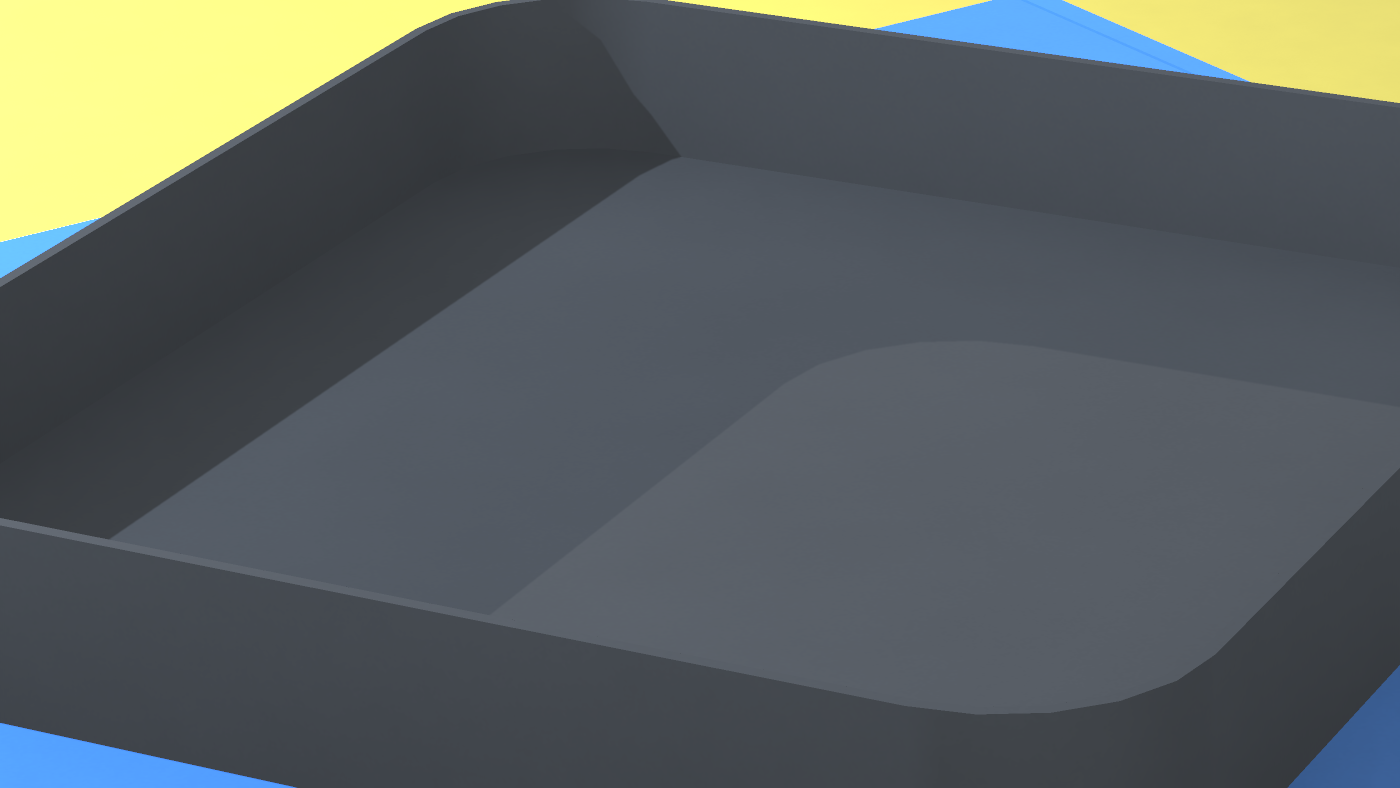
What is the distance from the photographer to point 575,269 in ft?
2.986

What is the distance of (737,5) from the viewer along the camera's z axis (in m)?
2.878

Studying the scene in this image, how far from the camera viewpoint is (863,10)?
2865 mm

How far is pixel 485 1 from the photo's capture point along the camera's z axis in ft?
9.505

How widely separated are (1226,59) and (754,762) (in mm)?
2096

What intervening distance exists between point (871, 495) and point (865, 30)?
13.3 cm

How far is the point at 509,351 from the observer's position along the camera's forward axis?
87.9 cm

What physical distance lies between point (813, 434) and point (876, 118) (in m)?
0.106

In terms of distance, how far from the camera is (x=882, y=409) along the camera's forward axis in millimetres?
852

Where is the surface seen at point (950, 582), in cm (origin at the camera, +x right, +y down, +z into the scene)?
(3.6, 2.7, 79.4)

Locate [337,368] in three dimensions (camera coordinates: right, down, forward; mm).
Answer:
(-57, -4, 874)

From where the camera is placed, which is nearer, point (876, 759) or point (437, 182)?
point (876, 759)

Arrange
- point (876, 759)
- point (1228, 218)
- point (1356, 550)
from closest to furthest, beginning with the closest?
point (876, 759)
point (1356, 550)
point (1228, 218)

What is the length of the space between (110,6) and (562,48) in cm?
197.9

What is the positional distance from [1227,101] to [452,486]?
0.509ft

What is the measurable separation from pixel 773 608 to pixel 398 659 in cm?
7.6

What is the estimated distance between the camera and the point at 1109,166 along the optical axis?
918 mm

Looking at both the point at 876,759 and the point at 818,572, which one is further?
the point at 818,572

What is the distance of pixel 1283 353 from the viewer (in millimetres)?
868

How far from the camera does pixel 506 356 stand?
2.876 ft

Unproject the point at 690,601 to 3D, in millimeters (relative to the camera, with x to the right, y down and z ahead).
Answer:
(-1, 29, 790)

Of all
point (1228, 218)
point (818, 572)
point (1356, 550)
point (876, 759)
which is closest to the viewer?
point (876, 759)

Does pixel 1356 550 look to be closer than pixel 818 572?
Yes
